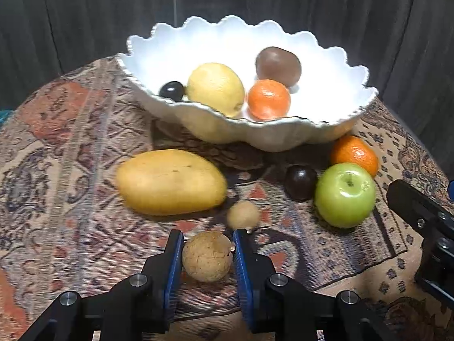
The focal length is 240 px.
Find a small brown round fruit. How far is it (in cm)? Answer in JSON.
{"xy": [207, 254], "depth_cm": 10.3}
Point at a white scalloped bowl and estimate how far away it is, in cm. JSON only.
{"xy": [330, 97], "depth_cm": 25.4}
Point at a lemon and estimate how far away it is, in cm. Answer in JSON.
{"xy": [213, 85], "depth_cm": 19.5}
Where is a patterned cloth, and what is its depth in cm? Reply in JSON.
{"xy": [50, 226], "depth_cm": 15.2}
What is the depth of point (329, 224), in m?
0.164
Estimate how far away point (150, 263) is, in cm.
9.0
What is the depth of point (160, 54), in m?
0.277
